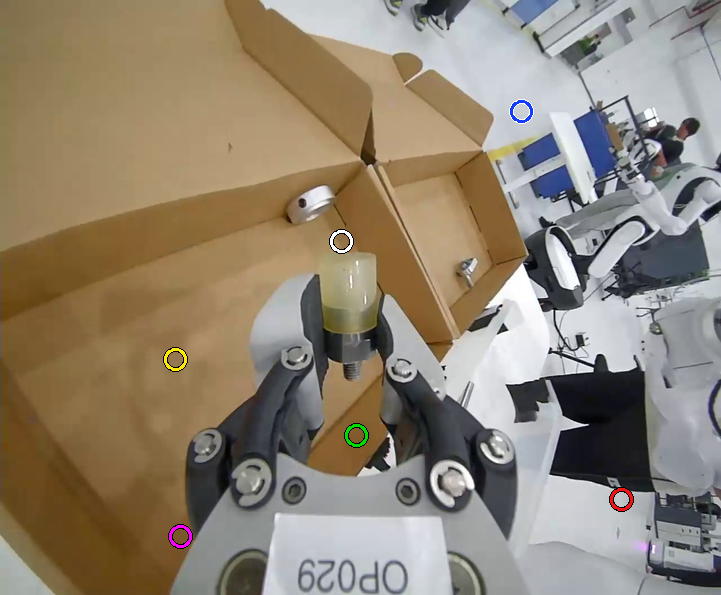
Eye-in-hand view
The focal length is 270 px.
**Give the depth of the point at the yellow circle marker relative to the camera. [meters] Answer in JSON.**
{"estimate_m": 0.190}

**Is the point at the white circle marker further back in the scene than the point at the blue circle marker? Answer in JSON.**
{"estimate": false}

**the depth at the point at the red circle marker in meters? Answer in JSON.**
{"estimate_m": 2.906}

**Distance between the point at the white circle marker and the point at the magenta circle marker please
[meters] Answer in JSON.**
{"estimate_m": 0.287}

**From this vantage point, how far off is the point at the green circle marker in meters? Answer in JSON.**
{"estimate_m": 0.224}

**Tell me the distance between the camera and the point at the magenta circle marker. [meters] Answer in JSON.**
{"estimate_m": 0.167}

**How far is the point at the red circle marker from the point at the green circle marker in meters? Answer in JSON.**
{"estimate_m": 4.841}

